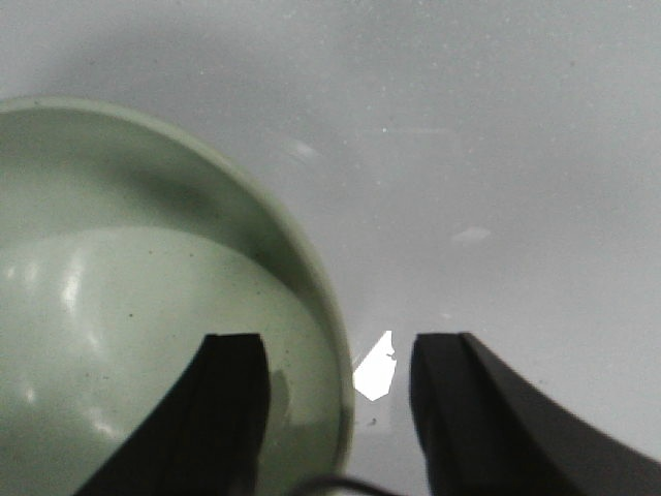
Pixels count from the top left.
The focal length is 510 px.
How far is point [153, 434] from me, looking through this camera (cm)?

It's about 8.1 cm away.

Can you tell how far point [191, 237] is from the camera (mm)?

Roughly 168 mm.

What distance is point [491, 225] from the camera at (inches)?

It's 6.4 in away.

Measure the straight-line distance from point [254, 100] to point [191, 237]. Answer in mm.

Best guess: 49 mm.

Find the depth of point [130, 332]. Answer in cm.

The depth is 17.5 cm.

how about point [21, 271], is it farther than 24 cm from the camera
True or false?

False

